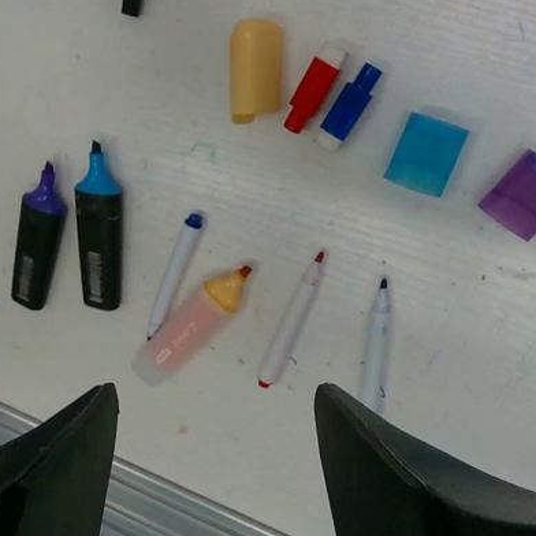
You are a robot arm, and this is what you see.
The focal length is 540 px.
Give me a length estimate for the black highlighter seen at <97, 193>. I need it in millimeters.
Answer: 96
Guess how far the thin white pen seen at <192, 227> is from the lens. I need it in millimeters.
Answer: 287
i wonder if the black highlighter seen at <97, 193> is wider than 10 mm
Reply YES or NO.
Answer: YES
